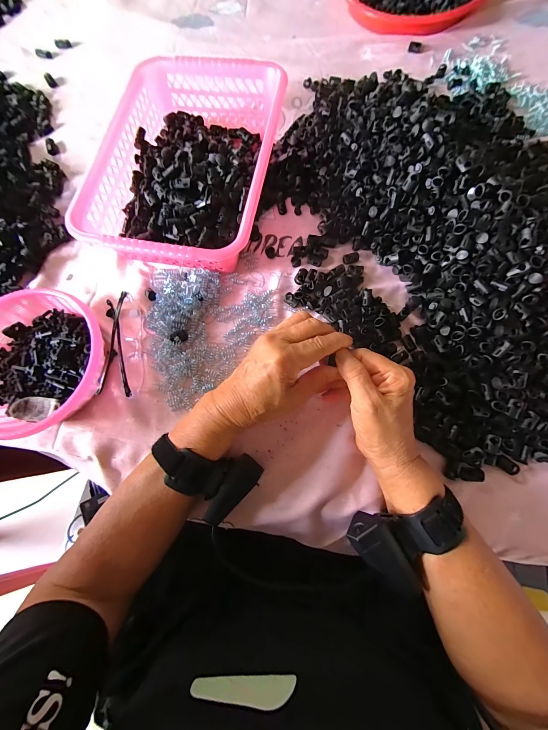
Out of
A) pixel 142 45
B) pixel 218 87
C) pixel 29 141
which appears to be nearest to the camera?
pixel 218 87

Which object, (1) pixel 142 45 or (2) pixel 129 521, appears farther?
(1) pixel 142 45

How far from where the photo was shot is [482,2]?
45.0cm

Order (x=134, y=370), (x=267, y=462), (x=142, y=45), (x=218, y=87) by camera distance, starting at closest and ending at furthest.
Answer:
(x=267, y=462) → (x=134, y=370) → (x=218, y=87) → (x=142, y=45)

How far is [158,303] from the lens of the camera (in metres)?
0.337

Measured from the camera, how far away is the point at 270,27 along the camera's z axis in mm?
495

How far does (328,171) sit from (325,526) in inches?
17.72

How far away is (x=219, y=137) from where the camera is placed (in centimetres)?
40.8

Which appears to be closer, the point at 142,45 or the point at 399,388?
the point at 399,388

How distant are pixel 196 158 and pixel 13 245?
27.7 cm

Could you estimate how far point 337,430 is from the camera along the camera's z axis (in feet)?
0.990

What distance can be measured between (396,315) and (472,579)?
259 millimetres

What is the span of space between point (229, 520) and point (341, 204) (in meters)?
0.429

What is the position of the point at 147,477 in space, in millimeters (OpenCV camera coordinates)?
(-119, 106, 253)

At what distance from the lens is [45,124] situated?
1.476ft

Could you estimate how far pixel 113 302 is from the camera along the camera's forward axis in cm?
35.1

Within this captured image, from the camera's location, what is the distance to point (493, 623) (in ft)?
0.681

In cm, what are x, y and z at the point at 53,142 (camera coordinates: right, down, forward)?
(-36.2, -36.4, 43.9)

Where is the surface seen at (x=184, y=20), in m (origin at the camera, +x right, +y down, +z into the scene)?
(-0.168, -0.645, 0.502)

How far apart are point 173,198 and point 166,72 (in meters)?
0.219

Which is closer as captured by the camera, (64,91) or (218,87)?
(218,87)

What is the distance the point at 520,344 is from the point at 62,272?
58.0cm

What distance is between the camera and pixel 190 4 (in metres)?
0.519
